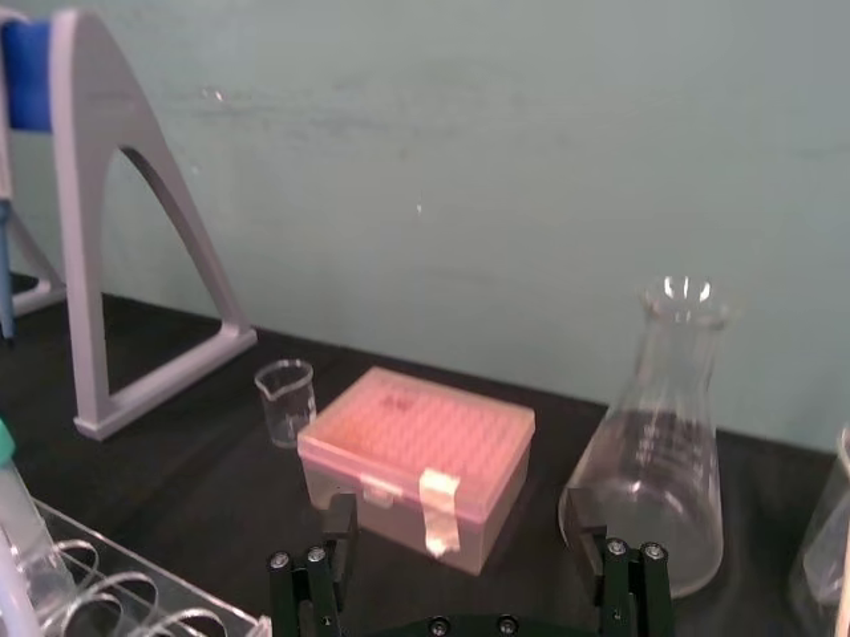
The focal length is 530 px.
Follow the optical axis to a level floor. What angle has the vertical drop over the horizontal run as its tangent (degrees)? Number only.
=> 28
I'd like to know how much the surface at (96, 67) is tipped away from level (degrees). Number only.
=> 90
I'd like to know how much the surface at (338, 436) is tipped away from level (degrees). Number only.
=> 6
